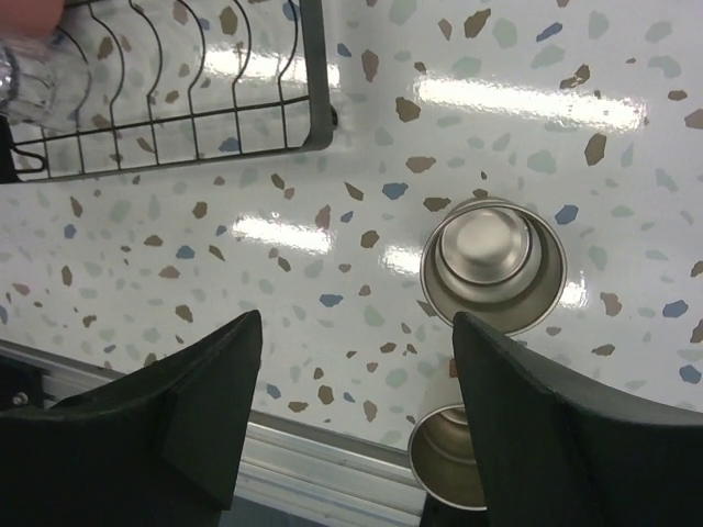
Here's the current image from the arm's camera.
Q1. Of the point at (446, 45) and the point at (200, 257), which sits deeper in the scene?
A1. point at (200, 257)

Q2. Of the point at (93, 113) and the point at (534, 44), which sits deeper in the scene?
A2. point at (93, 113)

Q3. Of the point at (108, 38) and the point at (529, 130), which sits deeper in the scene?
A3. point at (108, 38)

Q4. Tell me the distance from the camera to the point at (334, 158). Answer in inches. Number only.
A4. 12.7

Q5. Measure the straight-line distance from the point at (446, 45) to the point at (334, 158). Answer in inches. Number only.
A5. 4.3

